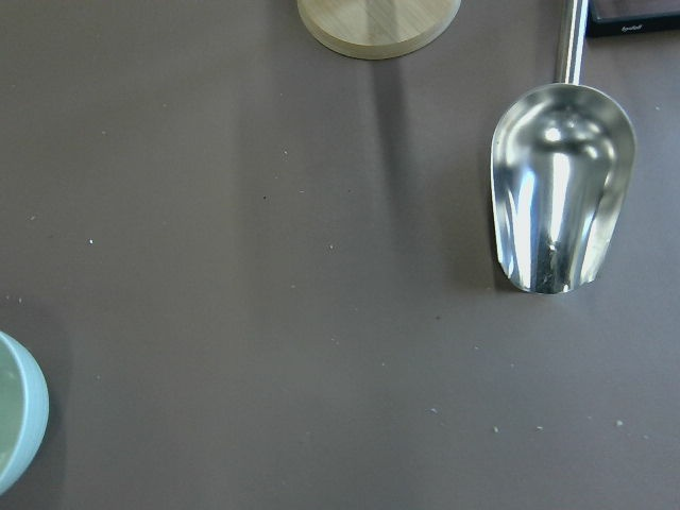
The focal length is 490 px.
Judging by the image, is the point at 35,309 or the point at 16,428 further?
the point at 35,309

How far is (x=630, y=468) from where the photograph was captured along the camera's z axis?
320 millimetres

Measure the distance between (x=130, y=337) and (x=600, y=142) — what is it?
0.383 meters

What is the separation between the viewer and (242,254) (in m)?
0.394

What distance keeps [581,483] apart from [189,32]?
49.0 centimetres

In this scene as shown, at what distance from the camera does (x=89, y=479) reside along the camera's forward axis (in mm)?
357

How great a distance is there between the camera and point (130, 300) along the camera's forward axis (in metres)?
0.393

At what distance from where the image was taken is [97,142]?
43.9 centimetres

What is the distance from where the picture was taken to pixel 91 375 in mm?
379

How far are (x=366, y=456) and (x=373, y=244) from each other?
15.4 cm

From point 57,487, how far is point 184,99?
32.8 centimetres

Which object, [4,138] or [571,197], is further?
[4,138]

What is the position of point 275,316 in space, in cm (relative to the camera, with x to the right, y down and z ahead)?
(-5.0, 4.8, 37.6)

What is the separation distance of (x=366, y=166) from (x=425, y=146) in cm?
5.1

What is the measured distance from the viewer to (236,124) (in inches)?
16.87

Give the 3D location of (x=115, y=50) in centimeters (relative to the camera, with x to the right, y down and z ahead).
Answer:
(-21.5, -19.3, 46.6)

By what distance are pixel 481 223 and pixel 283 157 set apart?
171 mm

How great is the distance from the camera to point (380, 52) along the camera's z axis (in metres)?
0.426

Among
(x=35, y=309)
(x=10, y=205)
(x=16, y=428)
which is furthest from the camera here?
(x=10, y=205)

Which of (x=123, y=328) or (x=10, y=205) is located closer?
(x=123, y=328)

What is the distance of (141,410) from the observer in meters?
0.368

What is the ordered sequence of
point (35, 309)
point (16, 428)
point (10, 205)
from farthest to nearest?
point (10, 205) → point (35, 309) → point (16, 428)

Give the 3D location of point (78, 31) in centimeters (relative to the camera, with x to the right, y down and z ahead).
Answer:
(-25.7, -21.7, 47.8)
